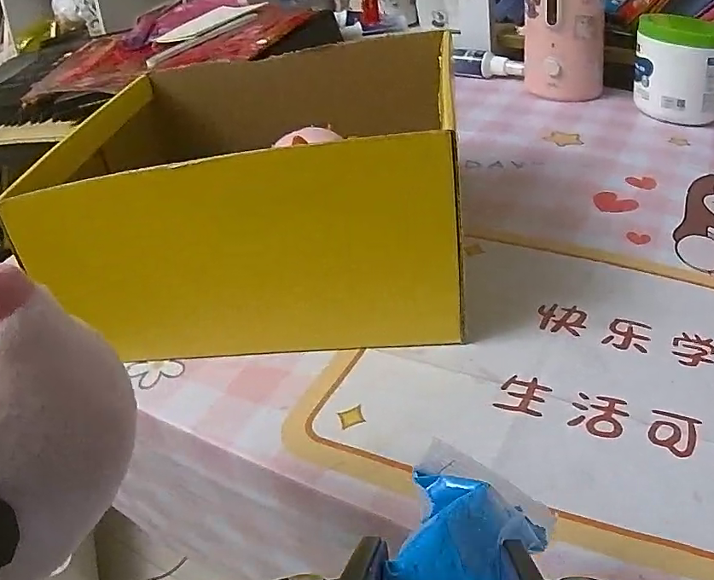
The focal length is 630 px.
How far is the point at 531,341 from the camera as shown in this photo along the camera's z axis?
320 mm

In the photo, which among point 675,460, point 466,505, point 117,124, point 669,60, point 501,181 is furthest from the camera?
point 669,60

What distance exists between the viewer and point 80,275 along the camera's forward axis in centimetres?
32.1

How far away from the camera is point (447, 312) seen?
0.314m

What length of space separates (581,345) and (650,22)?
0.397 m

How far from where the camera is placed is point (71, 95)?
2.489 ft

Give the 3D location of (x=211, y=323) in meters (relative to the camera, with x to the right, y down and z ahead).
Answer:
(-0.077, 0.016, 0.333)

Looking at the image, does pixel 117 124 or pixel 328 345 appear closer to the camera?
pixel 328 345

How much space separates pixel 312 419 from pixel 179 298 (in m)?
0.095

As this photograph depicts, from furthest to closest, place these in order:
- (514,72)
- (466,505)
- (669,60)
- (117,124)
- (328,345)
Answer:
(514,72), (669,60), (117,124), (328,345), (466,505)

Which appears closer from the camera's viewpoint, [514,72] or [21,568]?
[21,568]

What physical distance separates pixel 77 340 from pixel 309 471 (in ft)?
0.463

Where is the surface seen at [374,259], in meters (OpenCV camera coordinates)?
(0.008, -0.014, 0.300)

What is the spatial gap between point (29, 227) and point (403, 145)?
0.196 metres

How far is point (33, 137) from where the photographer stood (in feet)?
2.644

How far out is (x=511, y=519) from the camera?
14.0 centimetres

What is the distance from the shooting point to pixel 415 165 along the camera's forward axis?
268mm

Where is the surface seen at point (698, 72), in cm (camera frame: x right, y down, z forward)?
(30.8, -21.9, 51.4)

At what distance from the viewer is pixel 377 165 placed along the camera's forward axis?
271mm

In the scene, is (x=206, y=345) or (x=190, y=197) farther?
(x=206, y=345)

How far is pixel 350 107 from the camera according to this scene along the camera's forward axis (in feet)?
1.531

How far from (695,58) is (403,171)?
40.9 cm

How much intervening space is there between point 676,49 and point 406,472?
479mm
